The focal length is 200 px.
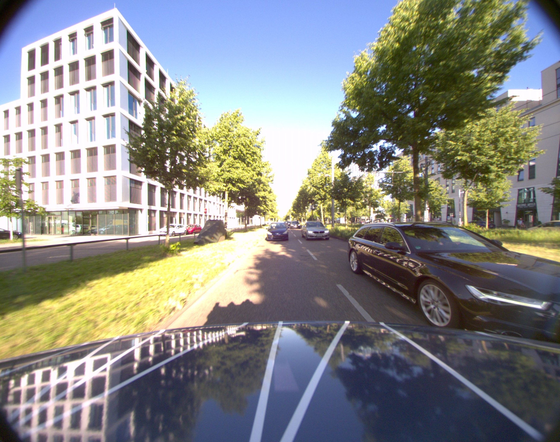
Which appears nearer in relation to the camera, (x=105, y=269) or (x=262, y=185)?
(x=105, y=269)

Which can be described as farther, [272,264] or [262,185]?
[262,185]

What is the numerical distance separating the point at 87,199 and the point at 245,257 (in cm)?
2501

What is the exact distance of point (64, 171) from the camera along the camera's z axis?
23.6 m

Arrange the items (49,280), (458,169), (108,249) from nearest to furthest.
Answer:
(49,280) < (108,249) < (458,169)

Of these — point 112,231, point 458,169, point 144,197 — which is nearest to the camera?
point 458,169

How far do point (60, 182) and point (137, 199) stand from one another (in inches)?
373

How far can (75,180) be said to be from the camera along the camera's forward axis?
23.2 m

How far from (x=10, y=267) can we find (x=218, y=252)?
7443 mm

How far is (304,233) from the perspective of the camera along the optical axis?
16642 mm

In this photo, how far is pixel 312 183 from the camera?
28964 mm

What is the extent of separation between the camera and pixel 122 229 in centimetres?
2289

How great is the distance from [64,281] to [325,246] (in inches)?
433

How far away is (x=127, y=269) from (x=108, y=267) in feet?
3.01

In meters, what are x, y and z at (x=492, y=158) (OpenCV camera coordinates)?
(18.10, -5.58, 16.85)

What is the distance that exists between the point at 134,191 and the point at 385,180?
33.3 m

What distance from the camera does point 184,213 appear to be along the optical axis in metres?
35.3

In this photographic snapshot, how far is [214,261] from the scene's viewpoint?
305 inches

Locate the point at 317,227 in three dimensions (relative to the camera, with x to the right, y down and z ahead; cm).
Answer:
(316, 35, 1726)

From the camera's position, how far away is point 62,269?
6.44m

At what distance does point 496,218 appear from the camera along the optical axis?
39.3m

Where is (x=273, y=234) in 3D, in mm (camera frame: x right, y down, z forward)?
(-595, 902, 15222)

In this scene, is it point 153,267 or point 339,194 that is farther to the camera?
point 339,194
